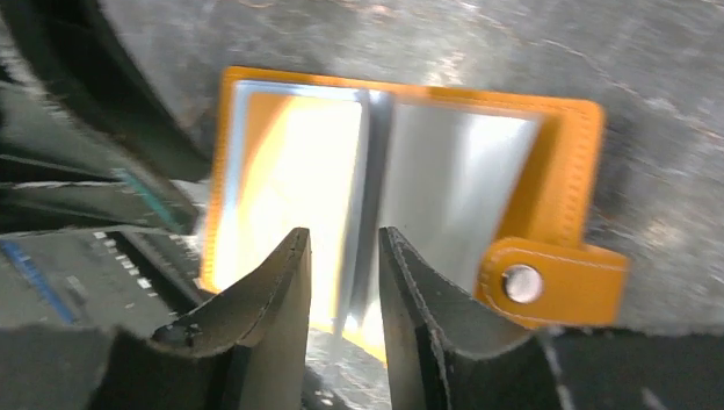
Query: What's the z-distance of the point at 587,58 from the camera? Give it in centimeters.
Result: 16 cm
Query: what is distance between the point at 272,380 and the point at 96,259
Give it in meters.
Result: 0.24 m
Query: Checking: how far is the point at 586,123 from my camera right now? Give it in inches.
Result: 6 in
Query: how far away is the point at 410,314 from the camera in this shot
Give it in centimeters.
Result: 8 cm
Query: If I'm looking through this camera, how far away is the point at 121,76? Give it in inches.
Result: 7 in
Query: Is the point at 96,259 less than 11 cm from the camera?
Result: no
